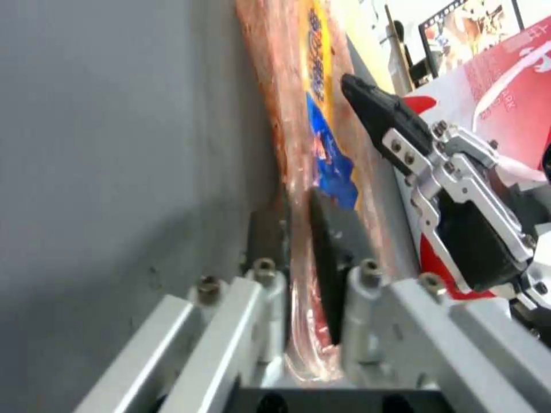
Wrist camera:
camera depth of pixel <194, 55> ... 14.5 cm.
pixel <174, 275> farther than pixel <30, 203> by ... 2.8 cm.
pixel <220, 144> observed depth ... 14.2 cm.
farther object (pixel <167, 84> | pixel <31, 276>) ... Pixel <167, 84>.
